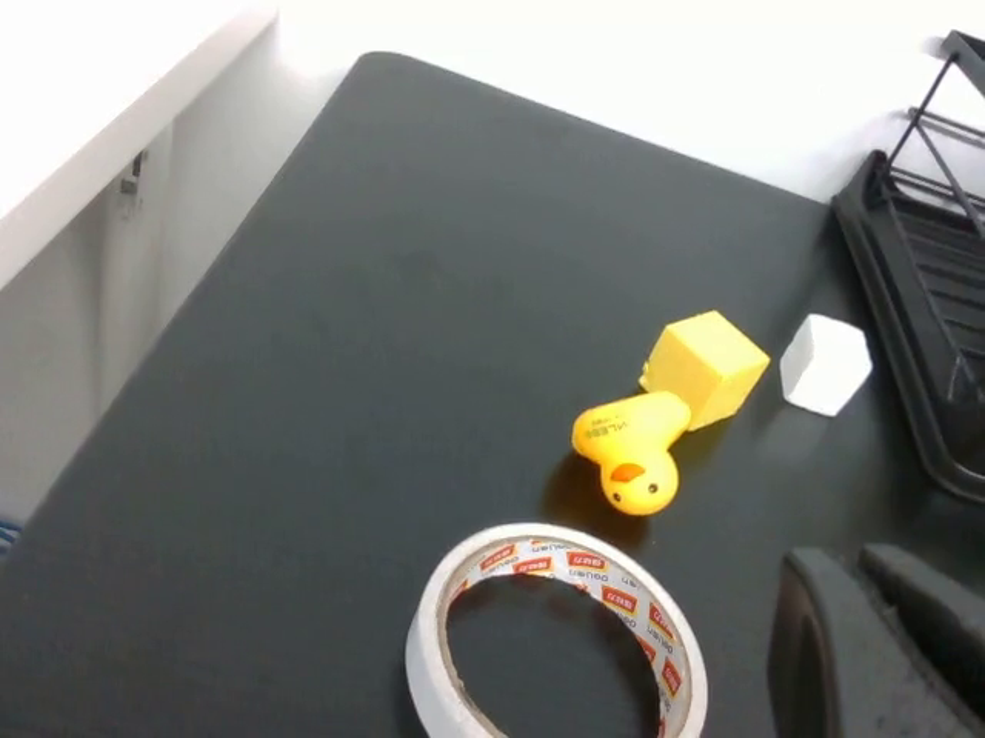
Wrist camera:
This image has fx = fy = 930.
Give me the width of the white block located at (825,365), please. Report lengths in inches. 1.6 inches.
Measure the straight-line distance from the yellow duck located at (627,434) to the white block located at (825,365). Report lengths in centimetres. 14.6 centimetres.
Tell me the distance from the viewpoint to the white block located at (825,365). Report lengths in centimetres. 45.6 centimetres.
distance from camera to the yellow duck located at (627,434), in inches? 14.3 inches.
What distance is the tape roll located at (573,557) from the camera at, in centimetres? 33.2 centimetres.
